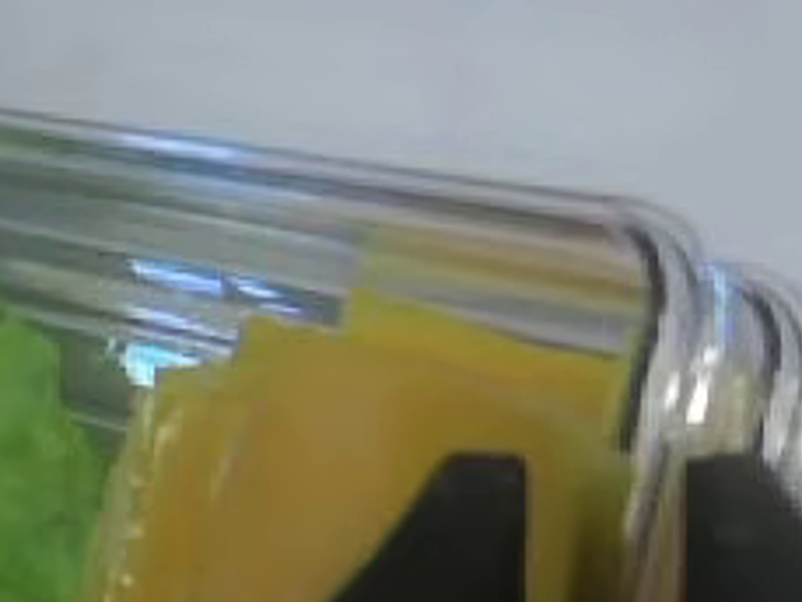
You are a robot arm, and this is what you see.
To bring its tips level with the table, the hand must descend 8 cm.
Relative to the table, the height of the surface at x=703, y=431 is 6 cm.
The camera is 19 cm above the table.
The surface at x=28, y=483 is 3 cm above the table.
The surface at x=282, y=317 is 3 cm above the table.
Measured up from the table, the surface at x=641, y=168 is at 0 cm.
